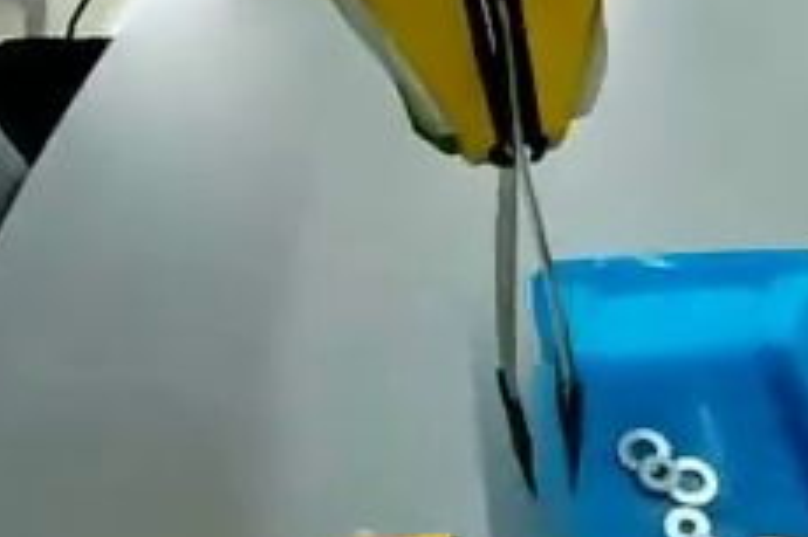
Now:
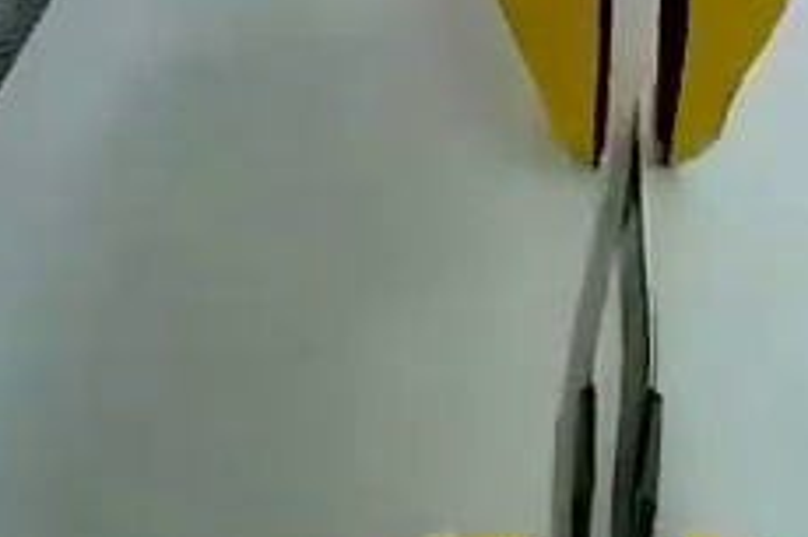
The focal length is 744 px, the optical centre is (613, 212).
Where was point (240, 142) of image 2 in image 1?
[103, 431]
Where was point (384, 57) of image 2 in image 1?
[184, 375]
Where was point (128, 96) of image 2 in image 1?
[27, 397]
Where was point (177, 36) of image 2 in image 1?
[53, 357]
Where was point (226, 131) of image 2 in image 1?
[93, 424]
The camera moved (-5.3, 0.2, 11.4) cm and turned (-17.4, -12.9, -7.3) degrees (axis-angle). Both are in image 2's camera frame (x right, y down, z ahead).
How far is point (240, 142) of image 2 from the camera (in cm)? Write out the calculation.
In image 1: (103, 431)
Lens distortion: too large to triangulate
Depth ≈ 16.5 cm
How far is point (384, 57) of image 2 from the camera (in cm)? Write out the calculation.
In image 1: (184, 375)
Lens distortion: too large to triangulate
Depth ≈ 18.2 cm
